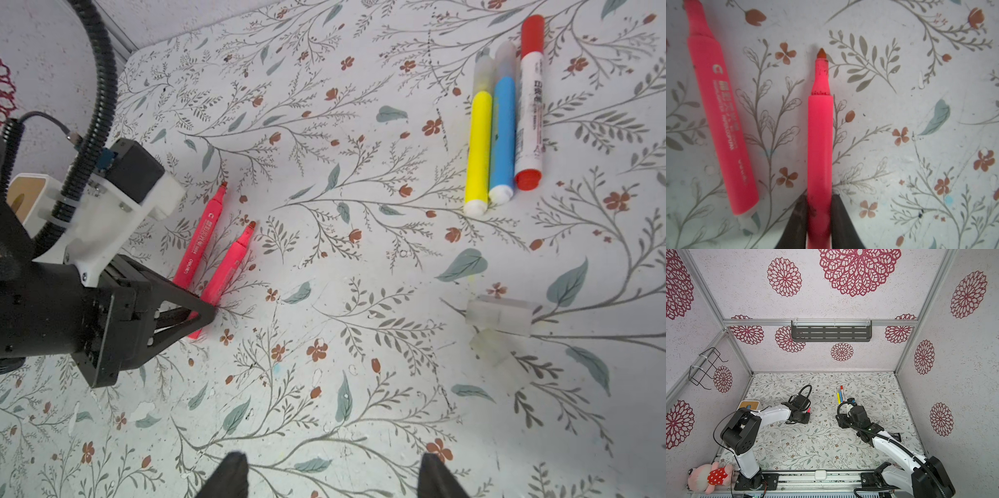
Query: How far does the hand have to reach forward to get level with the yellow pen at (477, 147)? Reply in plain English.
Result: 19.6 cm in the pointing direction.
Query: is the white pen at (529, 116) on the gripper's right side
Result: Yes.
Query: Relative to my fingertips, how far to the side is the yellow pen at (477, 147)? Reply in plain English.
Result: It's 11.0 cm right.
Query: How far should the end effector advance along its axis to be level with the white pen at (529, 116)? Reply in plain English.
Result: The white pen at (529, 116): 19.1 cm.
